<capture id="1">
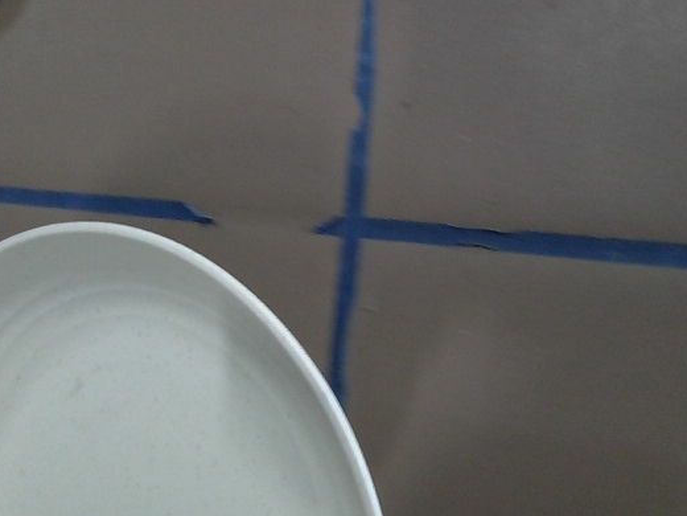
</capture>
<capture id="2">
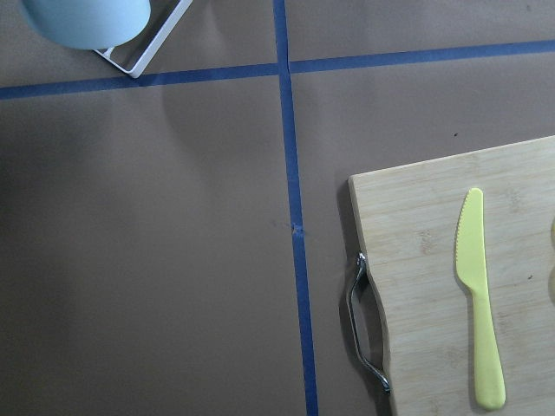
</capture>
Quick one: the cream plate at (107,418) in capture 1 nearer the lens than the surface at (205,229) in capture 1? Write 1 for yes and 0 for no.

1

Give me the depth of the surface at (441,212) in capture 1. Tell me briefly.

Around 27 centimeters.

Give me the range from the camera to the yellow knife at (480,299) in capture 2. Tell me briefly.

31 centimeters.

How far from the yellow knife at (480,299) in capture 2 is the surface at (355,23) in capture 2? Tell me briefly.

Roughly 24 centimeters.

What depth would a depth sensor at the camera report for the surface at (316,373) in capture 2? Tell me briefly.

Close to 33 centimeters.

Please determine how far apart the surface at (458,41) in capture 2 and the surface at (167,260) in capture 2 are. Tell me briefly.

Roughly 30 centimeters in a straight line.

